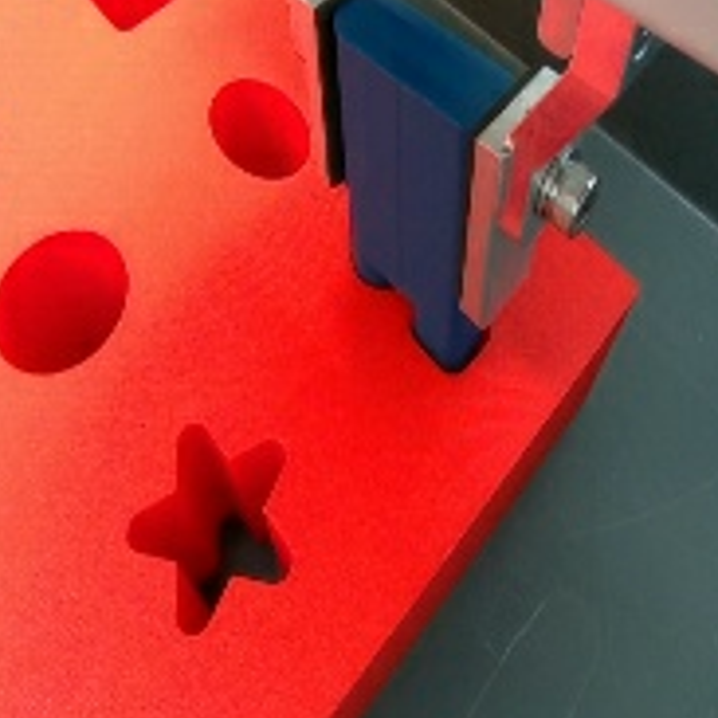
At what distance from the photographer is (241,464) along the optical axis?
0.498ft

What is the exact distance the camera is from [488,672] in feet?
0.576

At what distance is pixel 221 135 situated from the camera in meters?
0.201

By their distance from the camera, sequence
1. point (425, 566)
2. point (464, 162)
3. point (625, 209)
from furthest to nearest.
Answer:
point (625, 209) → point (425, 566) → point (464, 162)

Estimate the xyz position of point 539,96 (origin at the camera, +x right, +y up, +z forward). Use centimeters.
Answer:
(3.4, 3.7, 11.2)

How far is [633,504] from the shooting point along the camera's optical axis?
7.62 inches

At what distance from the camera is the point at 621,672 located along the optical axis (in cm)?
17.5

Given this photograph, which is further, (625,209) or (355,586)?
(625,209)

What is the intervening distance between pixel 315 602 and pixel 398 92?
0.083 metres

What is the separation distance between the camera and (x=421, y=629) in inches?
6.62

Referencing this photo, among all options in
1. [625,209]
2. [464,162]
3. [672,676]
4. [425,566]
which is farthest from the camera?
[625,209]

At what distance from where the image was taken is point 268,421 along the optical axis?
152 mm

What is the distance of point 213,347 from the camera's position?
0.160 m

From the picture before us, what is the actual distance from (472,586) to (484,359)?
0.058 m

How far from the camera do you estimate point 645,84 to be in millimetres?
233

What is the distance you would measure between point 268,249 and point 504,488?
80 millimetres

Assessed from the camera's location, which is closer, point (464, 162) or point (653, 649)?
point (464, 162)

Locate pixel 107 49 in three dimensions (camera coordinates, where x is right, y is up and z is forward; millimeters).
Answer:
(-83, 77, 203)

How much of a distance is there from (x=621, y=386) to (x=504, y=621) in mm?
76

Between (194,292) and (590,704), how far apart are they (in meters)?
0.141

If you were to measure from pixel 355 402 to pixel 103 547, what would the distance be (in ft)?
0.206

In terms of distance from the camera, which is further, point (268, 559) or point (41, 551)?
point (268, 559)

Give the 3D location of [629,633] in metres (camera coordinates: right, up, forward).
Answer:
(0.081, -0.061, 0.179)
